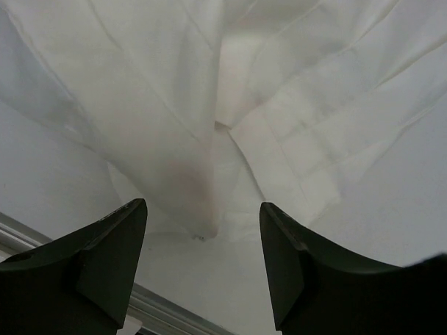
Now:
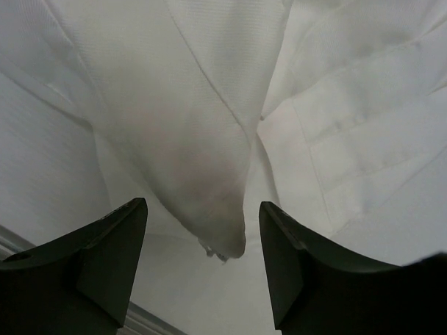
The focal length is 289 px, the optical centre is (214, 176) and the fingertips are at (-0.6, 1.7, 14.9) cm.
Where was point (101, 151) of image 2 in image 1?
[107, 163]
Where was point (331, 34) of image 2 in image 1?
[280, 52]
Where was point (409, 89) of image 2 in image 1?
[357, 87]
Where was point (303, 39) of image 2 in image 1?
[255, 60]
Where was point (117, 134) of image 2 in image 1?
[110, 155]
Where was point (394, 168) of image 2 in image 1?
[359, 155]
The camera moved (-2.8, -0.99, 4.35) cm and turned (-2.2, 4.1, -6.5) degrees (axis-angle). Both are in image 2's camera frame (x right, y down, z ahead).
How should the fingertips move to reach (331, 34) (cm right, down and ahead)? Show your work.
Match in image 1: (280, 52)
Lens distortion: small
Without the rotation = (280, 52) rotated by (2.2, -4.1, 6.5) degrees = (274, 48)
Disparity in x = 274 - 331 = -57 px
Pixels from centre = 274 - 214 = 60 px
Depth = (focal length · move right - pixels from centre · move ahead) / disparity = (289 · (-2.8) - 60 · 4.35) / (-57) = (-809.2 - 261) / (-57) = -1070.2 / (-57) = 18.8 cm
Right of the camera ≈ 7.8 cm
Down from the camera ≈ -9.3 cm
From the fingertips = (right, down, depth) - fingertips = (7.8, -9.3, 18.8) - (-0.6, 1.7, 14.9) = (8.4, -11.0, 3.9) cm
Between the fingers? no
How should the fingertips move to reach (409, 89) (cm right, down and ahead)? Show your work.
Match in image 1: (357, 87)
Lens distortion: small
Without the rotation = (357, 87) rotated by (2.2, -4.1, 6.5) degrees = (343, 93)
Disparity in x = 343 - 409 = -66 px
Pixels from centre = 343 - 214 = 129 px
Depth = (focal length · move right - pixels from centre · move ahead) / disparity = (289 · (-2.8) - 129 · 4.35) / (-66) = (-809.2 - 561.15) / (-66) = -1370.35 / (-66) = 20.8 cm
Right of the camera ≈ 14.2 cm
Down from the camera ≈ -6.3 cm
From the fingertips = (right, down, depth) - fingertips = (14.2, -6.3, 20.8) - (-0.6, 1.7, 14.9) = (14.8, -8.0, 5.9) cm
Between the fingers? no
